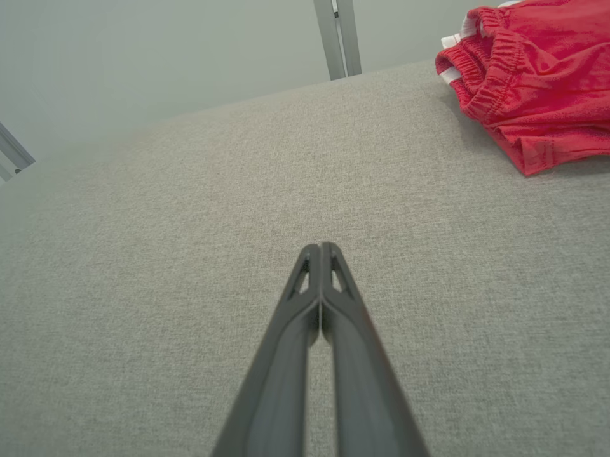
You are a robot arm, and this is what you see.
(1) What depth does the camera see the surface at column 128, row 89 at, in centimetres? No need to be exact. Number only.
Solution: 80
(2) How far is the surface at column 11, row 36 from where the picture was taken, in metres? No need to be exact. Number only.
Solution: 0.72
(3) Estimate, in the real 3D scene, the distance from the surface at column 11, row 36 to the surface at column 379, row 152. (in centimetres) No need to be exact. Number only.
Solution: 99
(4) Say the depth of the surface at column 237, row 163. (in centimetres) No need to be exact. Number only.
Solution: 31
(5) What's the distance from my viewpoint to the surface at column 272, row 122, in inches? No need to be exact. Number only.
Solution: 14
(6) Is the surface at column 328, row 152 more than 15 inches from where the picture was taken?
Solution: No
